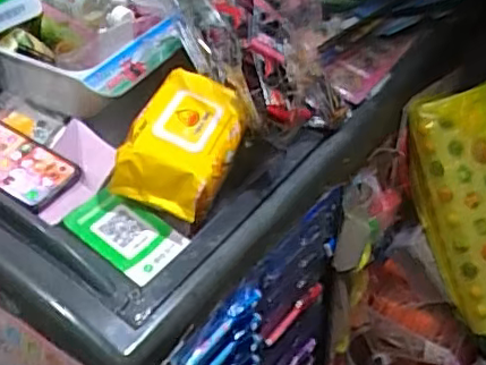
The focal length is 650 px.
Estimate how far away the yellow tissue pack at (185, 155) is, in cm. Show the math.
Edges: (208, 77), (151, 207)
Actual span ≈ 16.7 cm
Apparent span = sqrt((208 - 151)^2 + (207 - 77)^2) = 142 px
Distance = focal length * actual span / apparent span = 650 * 16.7 / 142 = 76.4 cm
